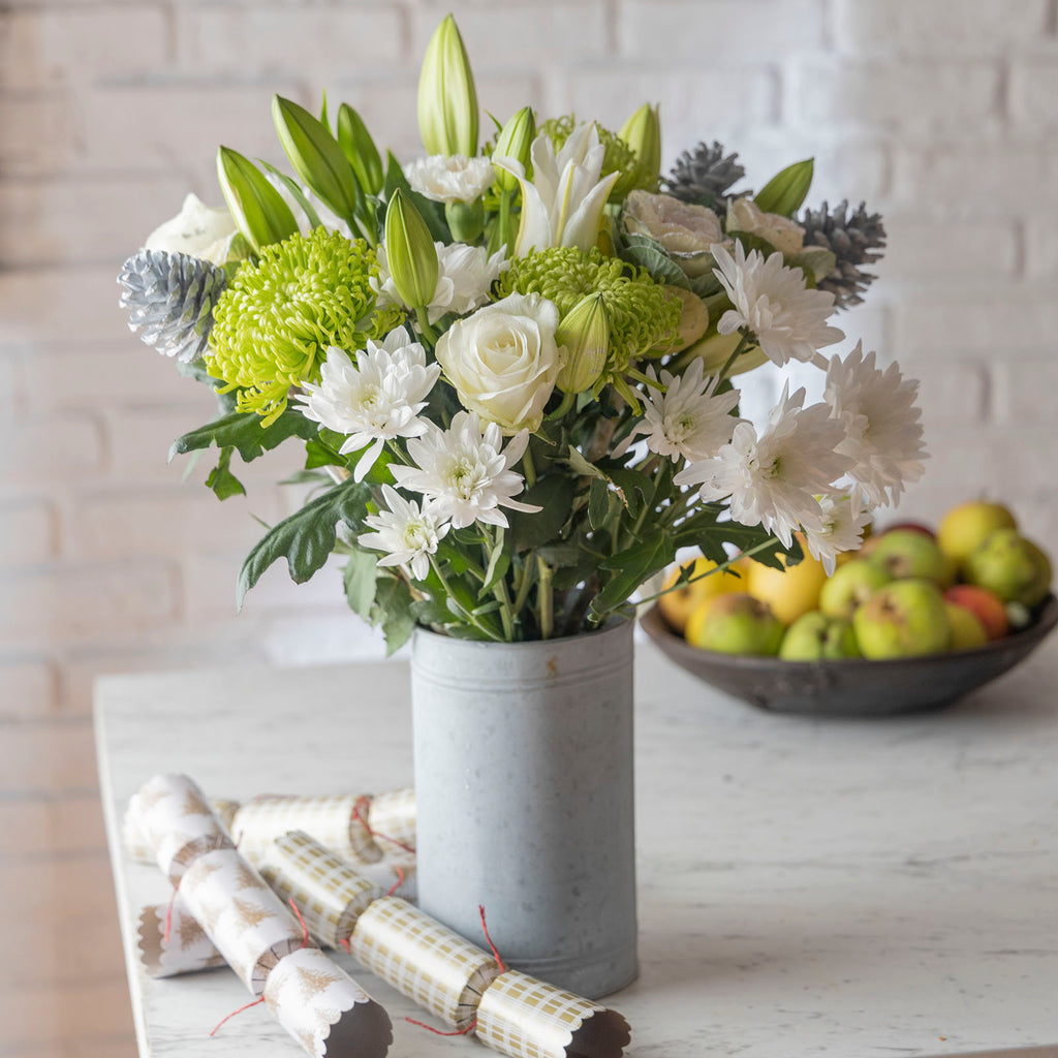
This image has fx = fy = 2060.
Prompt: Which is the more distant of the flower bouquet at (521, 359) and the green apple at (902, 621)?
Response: the green apple

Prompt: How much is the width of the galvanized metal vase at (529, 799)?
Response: approximately 0.118 meters

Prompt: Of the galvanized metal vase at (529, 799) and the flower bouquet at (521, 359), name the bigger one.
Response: the flower bouquet

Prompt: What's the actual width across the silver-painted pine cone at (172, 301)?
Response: approximately 0.054 meters

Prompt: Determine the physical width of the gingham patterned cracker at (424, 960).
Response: approximately 0.043 meters

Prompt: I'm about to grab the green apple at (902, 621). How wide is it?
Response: approximately 0.070 meters

